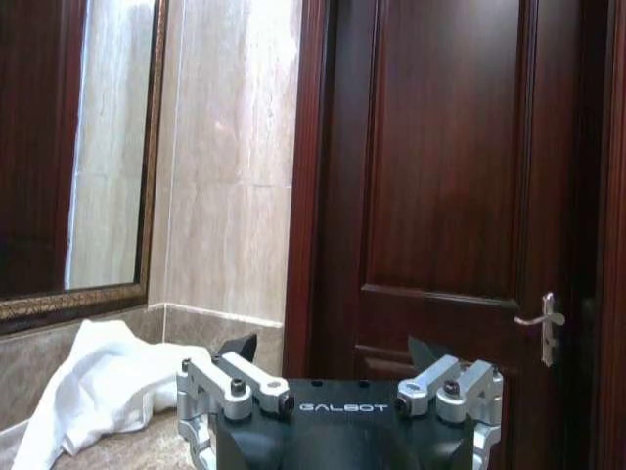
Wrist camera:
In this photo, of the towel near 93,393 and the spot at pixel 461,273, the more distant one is the spot at pixel 461,273.
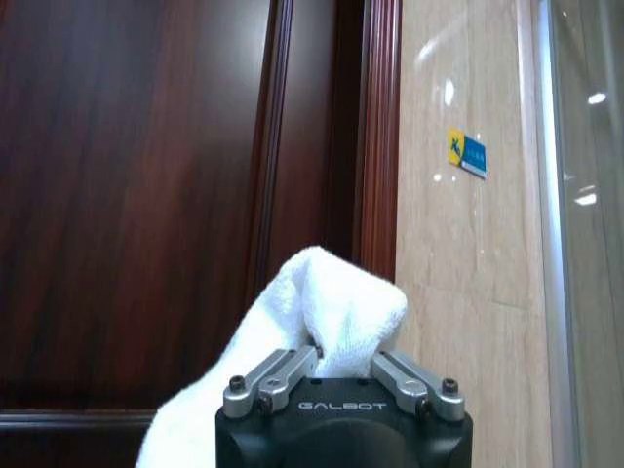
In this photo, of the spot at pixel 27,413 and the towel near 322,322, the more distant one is the spot at pixel 27,413.
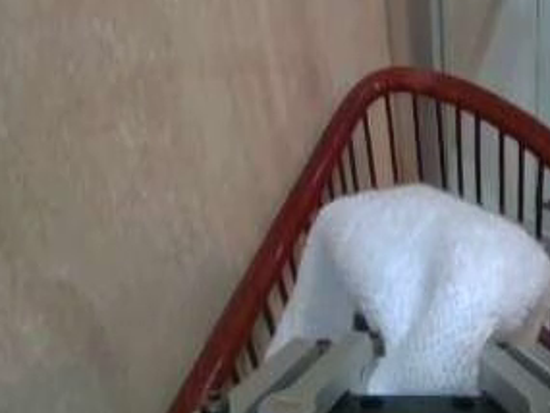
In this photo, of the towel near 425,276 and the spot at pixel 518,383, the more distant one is the towel near 425,276.
